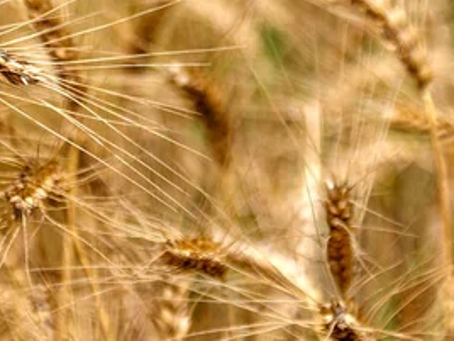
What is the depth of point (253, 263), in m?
1.98
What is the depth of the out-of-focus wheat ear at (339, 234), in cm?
196.1
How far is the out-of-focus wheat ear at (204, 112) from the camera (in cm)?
211.6
